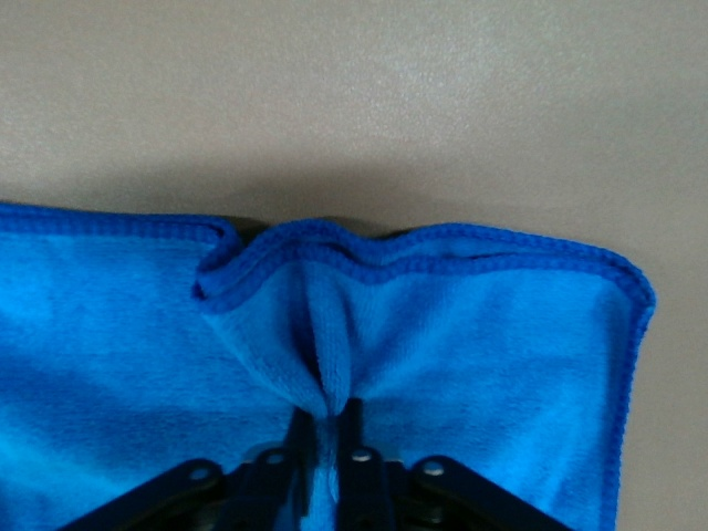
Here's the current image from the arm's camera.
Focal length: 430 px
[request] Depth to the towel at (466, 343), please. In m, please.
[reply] 0.144 meters.
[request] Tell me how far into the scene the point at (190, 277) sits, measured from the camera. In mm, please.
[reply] 134 millimeters.
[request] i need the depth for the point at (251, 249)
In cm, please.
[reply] 12.7 centimeters.
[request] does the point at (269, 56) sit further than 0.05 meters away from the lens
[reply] Yes.
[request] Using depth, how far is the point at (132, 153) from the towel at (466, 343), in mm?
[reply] 121 millimeters.
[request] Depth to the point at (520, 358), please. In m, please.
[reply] 0.146 meters.
